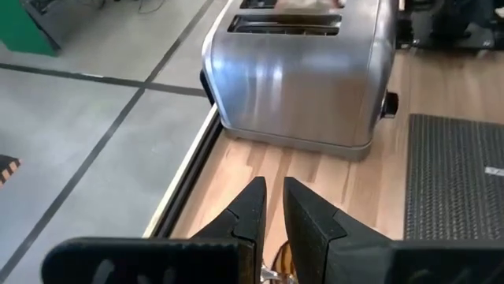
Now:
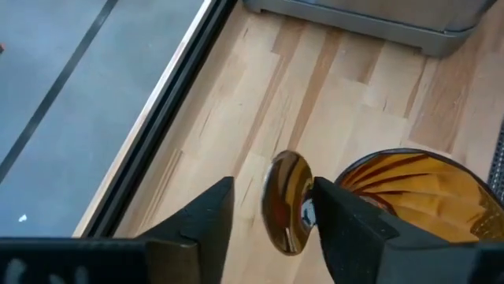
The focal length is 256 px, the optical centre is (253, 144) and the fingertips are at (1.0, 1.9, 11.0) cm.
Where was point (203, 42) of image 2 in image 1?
[199, 161]
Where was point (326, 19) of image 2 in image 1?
[280, 142]
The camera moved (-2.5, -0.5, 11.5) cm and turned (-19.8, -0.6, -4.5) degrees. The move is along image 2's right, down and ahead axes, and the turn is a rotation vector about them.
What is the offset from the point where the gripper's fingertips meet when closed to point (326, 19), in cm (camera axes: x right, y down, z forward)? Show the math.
Same point in image 1: (280, 142)
Lens distortion: small
With the camera's turn undone = (280, 142) rotated by (19.8, 0.6, 4.5) degrees = (288, 52)
Disparity in x = 288 - 326 = -38 px
Pixels from centre = 288 - 253 = 35 px
Depth = (focal length * move right - pixels from centre * move ahead) / disparity = (256 * (-2.5) - 35 * 11.5) / (-38) = (-640 - 402.5) / (-38) = -1042.5 / (-38) = 27.4 cm
Right of the camera = (x - centre x) * depth / focal length = (326 - 253) * 27.4 / 256 = 7.8 cm
Down from the camera = (y - centre y) * depth / focal length = (19 - 144) * 27.4 / 256 = -13.4 cm
From the fingertips = (right, down, depth) - fingertips = (7.8, -13.4, 27.4) - (1.0, 1.9, 11.0) = (6.8, -15.3, 16.4) cm
Is that point where the fingertips would close? no
